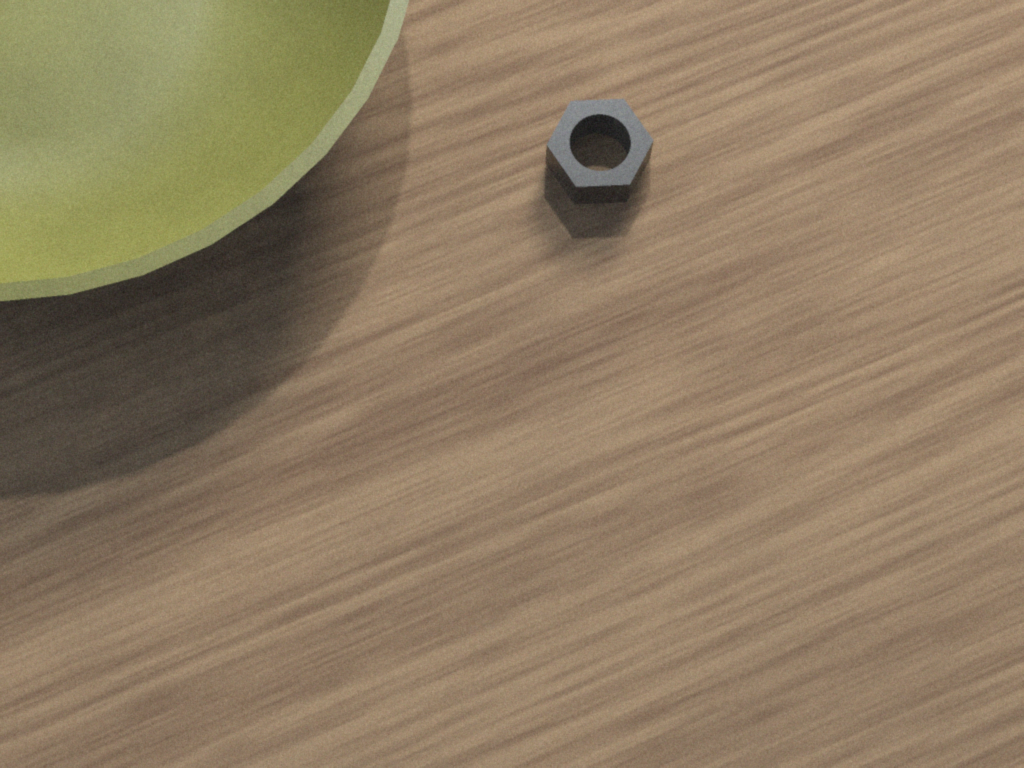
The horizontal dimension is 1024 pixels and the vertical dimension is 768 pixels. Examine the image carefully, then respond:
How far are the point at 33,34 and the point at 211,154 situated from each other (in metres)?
0.042

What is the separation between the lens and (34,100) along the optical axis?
397mm

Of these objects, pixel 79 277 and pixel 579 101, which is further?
pixel 579 101

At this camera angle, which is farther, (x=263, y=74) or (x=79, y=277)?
(x=263, y=74)

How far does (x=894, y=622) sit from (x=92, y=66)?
0.169 meters

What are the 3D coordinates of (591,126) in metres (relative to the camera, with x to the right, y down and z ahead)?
(0.014, -0.045, 0.398)

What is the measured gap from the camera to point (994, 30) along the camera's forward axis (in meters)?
0.409

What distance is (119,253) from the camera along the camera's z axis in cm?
37.0

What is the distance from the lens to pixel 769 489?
0.383 meters

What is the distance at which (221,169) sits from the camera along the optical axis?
1.262 feet

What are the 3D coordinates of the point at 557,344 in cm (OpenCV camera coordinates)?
(0.8, -0.7, 39.0)

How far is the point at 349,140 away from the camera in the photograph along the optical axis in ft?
1.314

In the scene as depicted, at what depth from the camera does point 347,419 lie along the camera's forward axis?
0.385 meters

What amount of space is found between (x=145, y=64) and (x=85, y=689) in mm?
110

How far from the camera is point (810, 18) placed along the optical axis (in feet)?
1.341

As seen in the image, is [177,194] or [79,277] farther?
[177,194]

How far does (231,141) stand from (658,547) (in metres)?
0.100
